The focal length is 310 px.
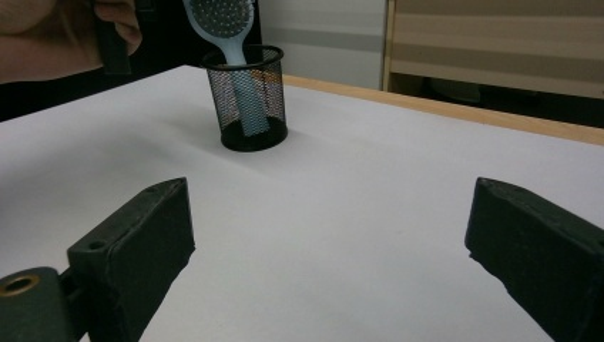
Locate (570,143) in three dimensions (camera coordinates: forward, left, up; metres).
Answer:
(0.322, -0.282, 0.029)

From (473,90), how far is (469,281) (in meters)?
1.845

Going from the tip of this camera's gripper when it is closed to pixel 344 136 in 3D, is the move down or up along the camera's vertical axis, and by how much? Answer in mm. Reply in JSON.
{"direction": "up", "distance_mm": 48}

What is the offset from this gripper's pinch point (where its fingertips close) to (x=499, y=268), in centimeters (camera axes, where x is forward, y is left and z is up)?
(-2.9, -4.5, -2.0)

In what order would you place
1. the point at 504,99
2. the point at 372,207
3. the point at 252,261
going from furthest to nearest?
the point at 504,99 → the point at 372,207 → the point at 252,261

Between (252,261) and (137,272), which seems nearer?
(137,272)

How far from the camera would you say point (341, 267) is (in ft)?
0.702

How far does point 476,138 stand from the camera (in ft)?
1.124

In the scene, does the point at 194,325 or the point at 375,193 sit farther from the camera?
the point at 375,193

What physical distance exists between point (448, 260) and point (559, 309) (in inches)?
6.10

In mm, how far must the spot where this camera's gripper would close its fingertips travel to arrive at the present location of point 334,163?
213

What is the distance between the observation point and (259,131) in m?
0.344

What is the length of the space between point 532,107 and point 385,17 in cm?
97.3

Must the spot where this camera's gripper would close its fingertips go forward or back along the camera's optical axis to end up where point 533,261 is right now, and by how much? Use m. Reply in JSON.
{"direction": "back", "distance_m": 0.040}

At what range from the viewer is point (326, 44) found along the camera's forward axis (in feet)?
5.176

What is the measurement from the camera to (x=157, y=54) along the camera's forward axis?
3.615ft

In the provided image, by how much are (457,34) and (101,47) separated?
4.356 ft

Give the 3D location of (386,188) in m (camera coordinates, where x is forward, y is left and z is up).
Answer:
(0.282, -0.078, -0.016)

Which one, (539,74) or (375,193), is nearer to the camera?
(375,193)

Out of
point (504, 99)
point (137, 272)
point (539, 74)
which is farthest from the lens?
point (504, 99)

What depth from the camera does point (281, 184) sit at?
298 mm

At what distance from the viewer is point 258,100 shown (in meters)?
0.325

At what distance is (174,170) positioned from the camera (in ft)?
1.084

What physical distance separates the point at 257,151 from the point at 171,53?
3.261 ft

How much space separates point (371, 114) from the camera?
1.354ft

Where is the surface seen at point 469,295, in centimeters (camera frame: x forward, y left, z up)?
(19.0, -10.4, -7.7)

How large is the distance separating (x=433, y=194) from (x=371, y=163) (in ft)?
0.233
